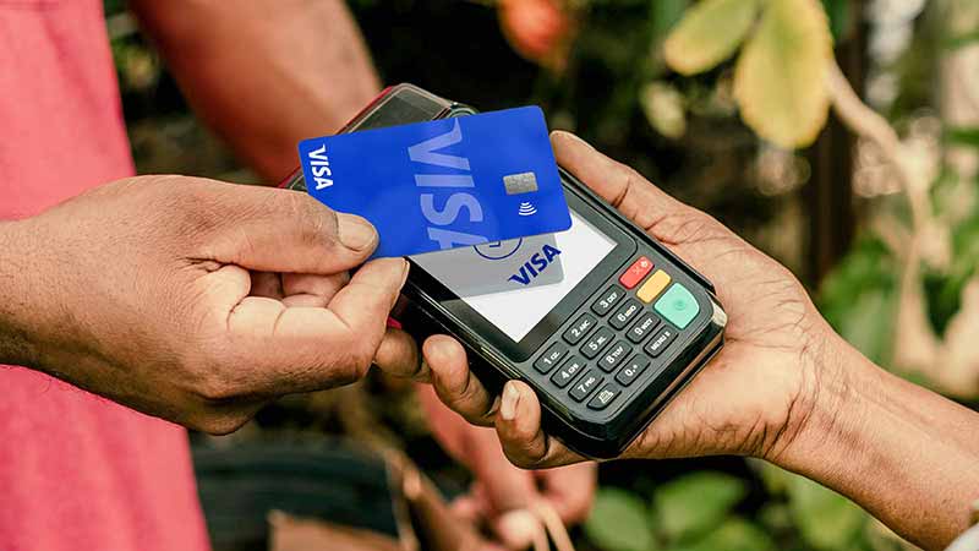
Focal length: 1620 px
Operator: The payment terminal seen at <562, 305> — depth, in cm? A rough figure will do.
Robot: approx. 59 cm
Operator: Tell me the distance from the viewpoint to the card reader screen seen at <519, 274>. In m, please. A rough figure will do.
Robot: approx. 0.58 m
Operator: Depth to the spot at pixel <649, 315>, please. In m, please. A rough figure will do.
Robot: approx. 0.58 m
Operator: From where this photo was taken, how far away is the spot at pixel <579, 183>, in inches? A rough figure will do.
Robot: approx. 23 in
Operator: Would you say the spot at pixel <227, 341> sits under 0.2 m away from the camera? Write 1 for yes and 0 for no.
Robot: 0
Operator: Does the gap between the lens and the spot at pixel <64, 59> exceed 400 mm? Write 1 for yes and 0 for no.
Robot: 1
